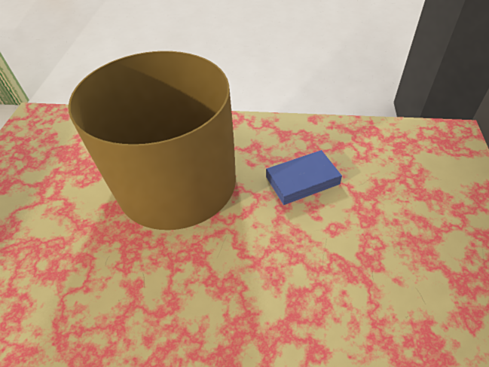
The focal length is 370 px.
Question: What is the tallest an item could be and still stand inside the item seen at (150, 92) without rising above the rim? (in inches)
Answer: approx. 6.4 inches

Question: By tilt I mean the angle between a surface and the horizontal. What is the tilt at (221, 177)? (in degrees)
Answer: approx. 88°

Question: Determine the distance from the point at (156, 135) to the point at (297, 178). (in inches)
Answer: approx. 9.7 inches

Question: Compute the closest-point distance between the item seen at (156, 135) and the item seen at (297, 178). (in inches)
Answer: approx. 1.8 inches

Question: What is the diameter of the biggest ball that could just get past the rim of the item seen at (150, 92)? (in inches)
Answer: approx. 7.4 inches

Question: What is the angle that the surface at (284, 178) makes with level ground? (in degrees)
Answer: approx. 0°

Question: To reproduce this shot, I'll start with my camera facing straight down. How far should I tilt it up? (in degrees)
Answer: approx. 42°

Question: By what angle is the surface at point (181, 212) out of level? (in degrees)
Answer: approx. 87°

